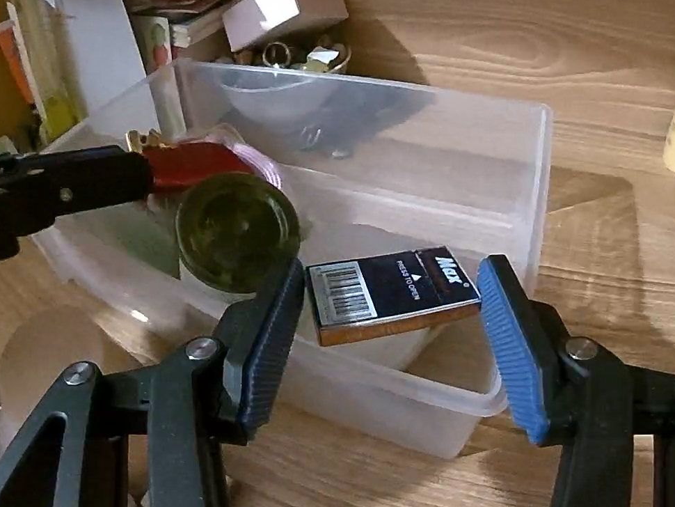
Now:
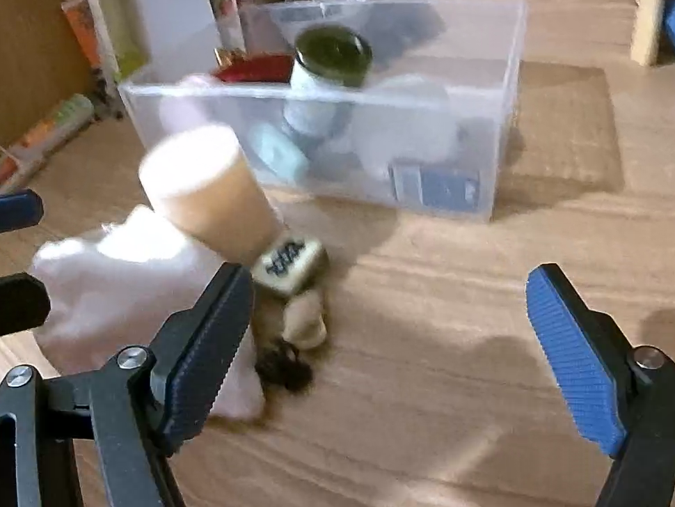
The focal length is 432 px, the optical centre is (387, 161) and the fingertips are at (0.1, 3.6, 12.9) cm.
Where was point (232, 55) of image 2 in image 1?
[142, 142]
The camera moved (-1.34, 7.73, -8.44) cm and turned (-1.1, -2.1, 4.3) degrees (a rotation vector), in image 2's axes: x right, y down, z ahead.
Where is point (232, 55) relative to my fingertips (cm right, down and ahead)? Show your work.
Match in image 1: (142, 142)
Lens distortion: too large to triangulate
Estimated depth: about 30.9 cm
Right of the camera: about -11.9 cm
Down from the camera: about -8.1 cm
Offset = (right, down, depth) - fingertips = (-11.9, -8.1, 30.9) - (0.1, 3.6, 12.9) = (-12.0, -11.7, 18.0) cm
Would closing now pinch that exact spot? no
